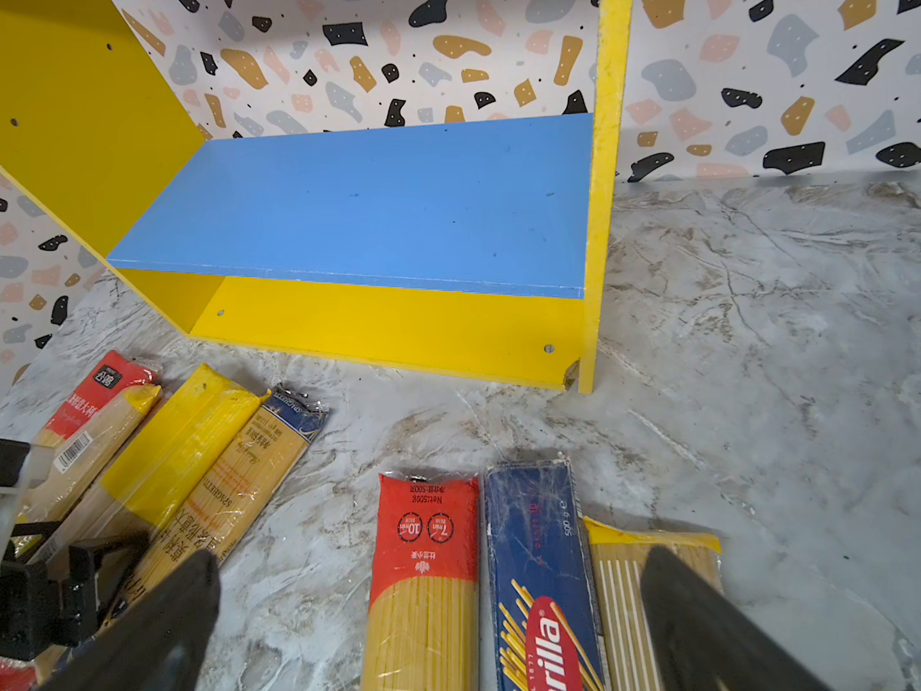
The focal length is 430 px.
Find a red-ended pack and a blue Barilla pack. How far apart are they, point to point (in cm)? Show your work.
Red-ended pack: pixel (421, 652), depth ≈ 29.4 cm
Blue Barilla pack: pixel (545, 607), depth ≈ 28.1 cm
Difference in the image plane ≈ 8.9 cm
Depth difference = 29.4 - 28.1 = 1.3 cm
Distance = √(difference in the image plane² + depth difference²) = √(8.9² + 1.3²) = 9.0 cm
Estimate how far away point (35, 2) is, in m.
0.388
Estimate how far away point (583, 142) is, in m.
0.377
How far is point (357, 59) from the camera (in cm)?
53.6
